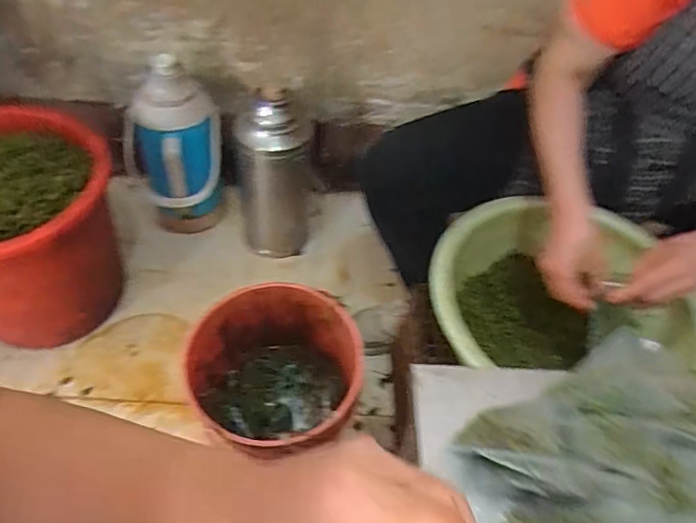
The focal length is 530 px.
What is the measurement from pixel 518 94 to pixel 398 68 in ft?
0.978

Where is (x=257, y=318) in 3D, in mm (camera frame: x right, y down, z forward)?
(-153, 96, 901)

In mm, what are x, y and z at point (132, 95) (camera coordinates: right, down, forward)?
(-413, -317, 1018)

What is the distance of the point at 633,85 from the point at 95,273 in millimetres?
939

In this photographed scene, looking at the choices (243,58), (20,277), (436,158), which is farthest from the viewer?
(243,58)

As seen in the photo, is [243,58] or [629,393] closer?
[629,393]

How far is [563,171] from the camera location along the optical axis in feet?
2.849

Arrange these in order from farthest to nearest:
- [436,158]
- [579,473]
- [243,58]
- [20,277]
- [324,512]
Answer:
[243,58] → [436,158] → [20,277] → [579,473] → [324,512]

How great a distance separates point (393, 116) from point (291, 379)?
24.38 inches

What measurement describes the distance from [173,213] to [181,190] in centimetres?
13.2

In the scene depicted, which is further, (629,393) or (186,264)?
(186,264)

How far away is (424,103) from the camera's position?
114.9 cm

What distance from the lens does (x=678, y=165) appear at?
82.3cm

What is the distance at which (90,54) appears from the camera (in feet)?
3.245

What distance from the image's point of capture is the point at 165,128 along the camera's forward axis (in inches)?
36.91

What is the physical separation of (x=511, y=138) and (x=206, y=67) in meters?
0.573

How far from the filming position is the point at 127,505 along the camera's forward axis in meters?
0.286

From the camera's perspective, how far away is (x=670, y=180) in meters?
0.827

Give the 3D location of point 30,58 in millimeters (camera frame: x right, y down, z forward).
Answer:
(-610, -389, 1021)

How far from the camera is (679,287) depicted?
2.195 feet

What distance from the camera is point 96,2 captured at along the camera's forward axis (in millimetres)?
900

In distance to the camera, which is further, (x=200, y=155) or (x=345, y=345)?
(x=200, y=155)

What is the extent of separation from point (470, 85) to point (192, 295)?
0.721 m
